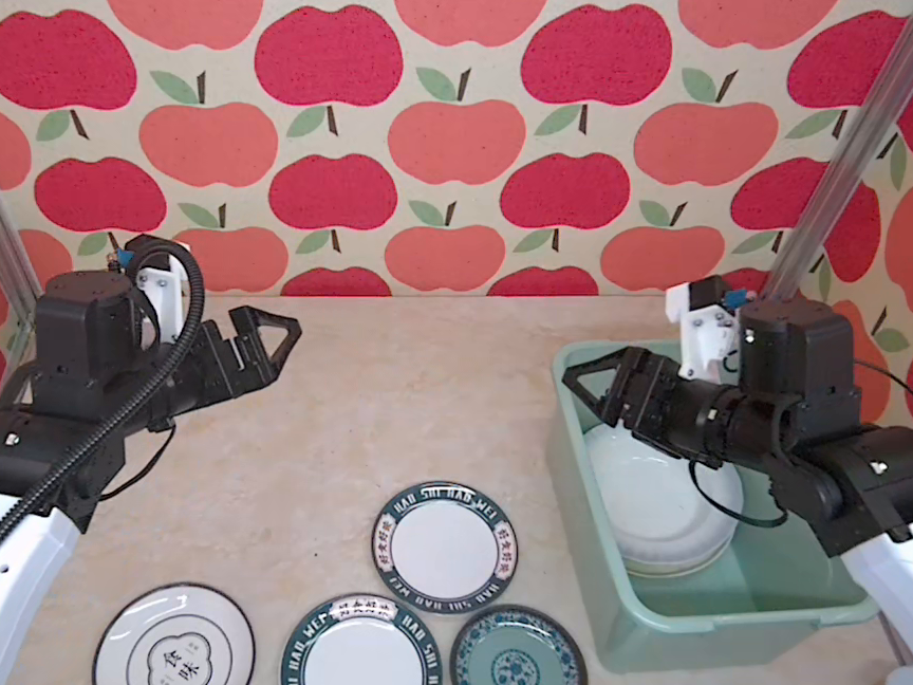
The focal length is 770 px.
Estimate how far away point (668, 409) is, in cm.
61.2
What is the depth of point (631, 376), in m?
0.618
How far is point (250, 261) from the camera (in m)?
1.207
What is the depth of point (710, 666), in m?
0.875
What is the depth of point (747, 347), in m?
0.538
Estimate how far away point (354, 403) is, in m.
1.114
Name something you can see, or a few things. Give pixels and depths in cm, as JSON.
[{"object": "small green rim lettered plate", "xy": [442, 545], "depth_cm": 95.8}, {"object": "white plate black line pattern", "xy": [173, 664], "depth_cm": 86.8}, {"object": "large green rim lettered plate", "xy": [360, 673], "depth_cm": 86.0}, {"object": "teal blue patterned plate", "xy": [519, 671], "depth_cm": 86.7}]
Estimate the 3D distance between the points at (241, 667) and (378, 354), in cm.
50.7
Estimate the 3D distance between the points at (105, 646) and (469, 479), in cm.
49.1
